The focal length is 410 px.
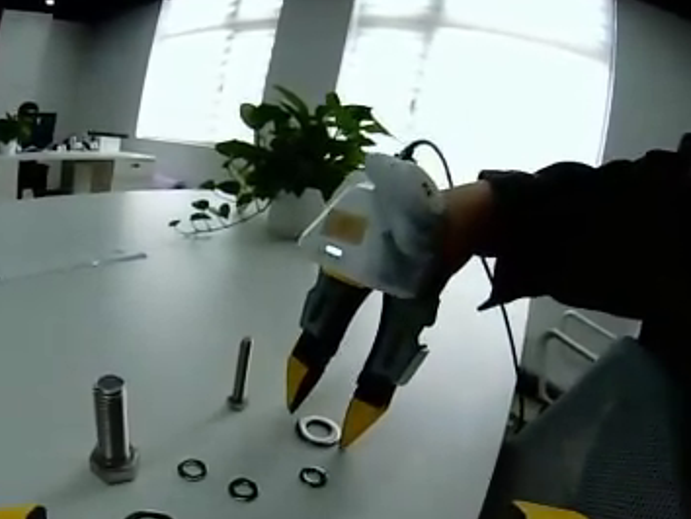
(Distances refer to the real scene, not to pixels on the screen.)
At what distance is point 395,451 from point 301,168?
69.2cm

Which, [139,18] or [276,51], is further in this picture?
[139,18]

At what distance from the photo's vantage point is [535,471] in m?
0.28

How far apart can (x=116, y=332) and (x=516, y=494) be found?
0.41 m

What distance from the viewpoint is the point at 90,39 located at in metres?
3.75

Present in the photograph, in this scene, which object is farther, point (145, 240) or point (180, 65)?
point (180, 65)

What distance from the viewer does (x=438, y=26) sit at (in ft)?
7.59

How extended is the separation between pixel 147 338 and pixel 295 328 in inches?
7.23

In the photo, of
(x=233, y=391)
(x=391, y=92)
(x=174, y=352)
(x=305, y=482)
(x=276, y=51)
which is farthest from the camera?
(x=276, y=51)

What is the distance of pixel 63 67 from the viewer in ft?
11.73

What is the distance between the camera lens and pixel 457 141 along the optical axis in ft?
7.83

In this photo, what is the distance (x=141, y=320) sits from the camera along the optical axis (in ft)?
1.33

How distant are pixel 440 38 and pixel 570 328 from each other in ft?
6.01

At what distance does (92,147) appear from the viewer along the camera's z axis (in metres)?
2.82

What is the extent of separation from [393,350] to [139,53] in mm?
4399

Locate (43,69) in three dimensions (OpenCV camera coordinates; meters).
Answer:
(-3.113, -2.328, 3.345)

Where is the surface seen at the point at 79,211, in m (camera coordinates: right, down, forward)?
(-0.619, -0.139, 0.833)

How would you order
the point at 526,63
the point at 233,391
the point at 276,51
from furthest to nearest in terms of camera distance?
1. the point at 276,51
2. the point at 526,63
3. the point at 233,391

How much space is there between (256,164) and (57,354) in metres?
0.64

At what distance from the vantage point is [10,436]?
7.42 inches

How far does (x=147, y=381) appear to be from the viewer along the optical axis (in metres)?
0.30

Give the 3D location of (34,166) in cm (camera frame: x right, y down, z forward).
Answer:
(-225.9, -82.2, 242.1)

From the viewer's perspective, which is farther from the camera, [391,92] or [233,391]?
[391,92]
